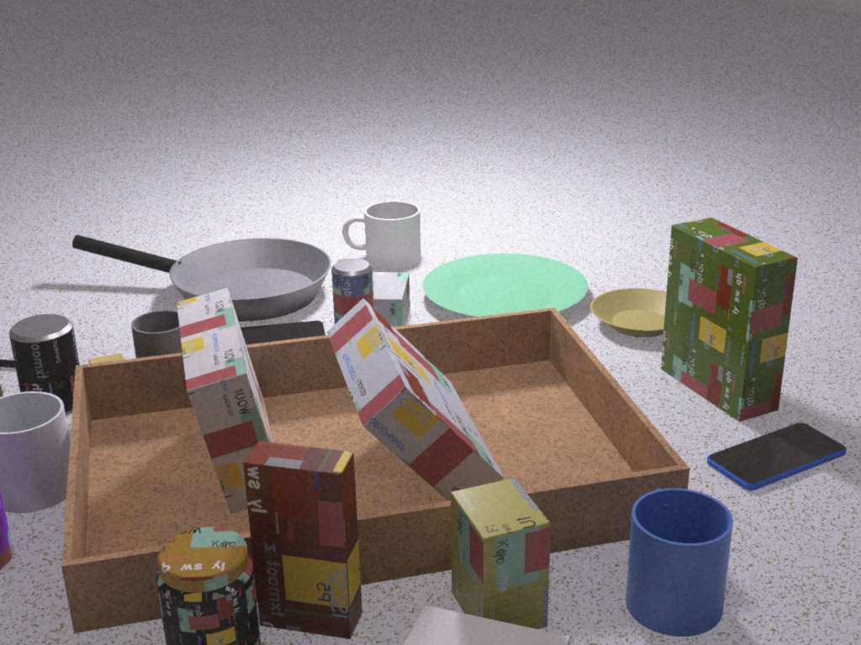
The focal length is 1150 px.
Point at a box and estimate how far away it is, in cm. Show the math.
Position in the image: (500, 554)
Edges: (500, 481), (500, 621)
Size in pixels = 621 - 481 = 140 px
Real size ≈ 12.3 cm
Distance from the camera = focal length · real size / size in pixels = 1150 · 12.3 / 140 = 101.0 cm
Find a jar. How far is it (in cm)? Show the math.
Position in the image: (208, 589)
Edges: (158, 593), (254, 583)
Size in pixels = √((254 - 158)² + (593 - 583)²) = 97 px
Real size ≈ 7.7 cm
Distance from the camera = focal length · real size / size in pixels = 1150 · 7.7 / 97 = 91.3 cm
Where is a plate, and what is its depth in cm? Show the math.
Position in the image: (504, 284)
Edges: (423, 289), (584, 278)
Size in pixels = √((584 - 423)² + (289 - 278)²) = 161 px
Real size ≈ 24.2 cm
Distance from the camera = focal length · real size / size in pixels = 1150 · 24.2 / 161 = 172.9 cm
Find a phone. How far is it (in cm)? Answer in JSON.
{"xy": [775, 456], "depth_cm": 128.1}
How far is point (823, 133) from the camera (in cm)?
245.0
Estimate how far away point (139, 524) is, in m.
1.194
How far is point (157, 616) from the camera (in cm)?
106.1
